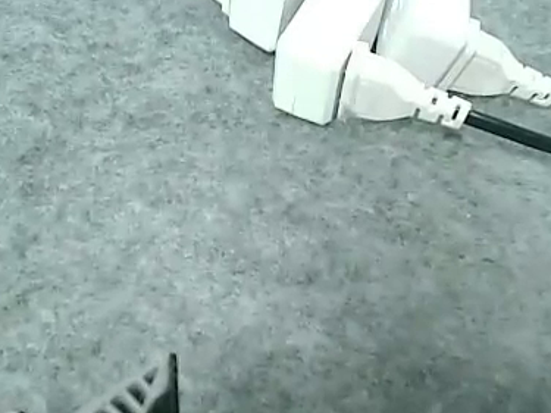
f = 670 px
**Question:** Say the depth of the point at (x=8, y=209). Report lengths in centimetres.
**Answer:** about 15.0 cm

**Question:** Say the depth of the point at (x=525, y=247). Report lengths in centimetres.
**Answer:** about 16.6 cm

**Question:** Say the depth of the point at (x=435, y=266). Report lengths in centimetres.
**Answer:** about 16.0 cm

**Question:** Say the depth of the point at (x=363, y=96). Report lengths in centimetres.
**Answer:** about 16.7 cm

